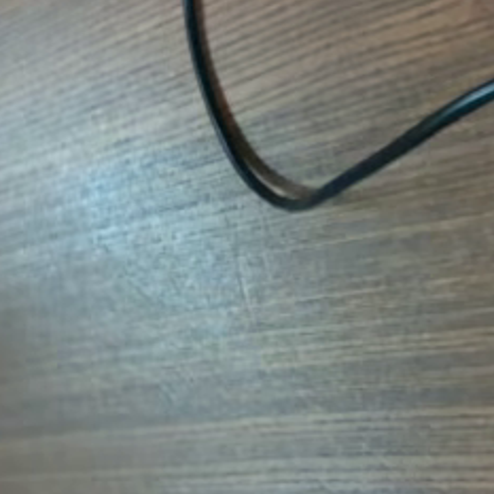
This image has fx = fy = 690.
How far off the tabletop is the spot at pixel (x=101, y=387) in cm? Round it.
Relative to the tabletop, the height of the spot at pixel (x=101, y=387) is 0 centimeters.
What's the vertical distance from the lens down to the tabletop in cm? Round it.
The lens's height over the tabletop is 17 centimeters.
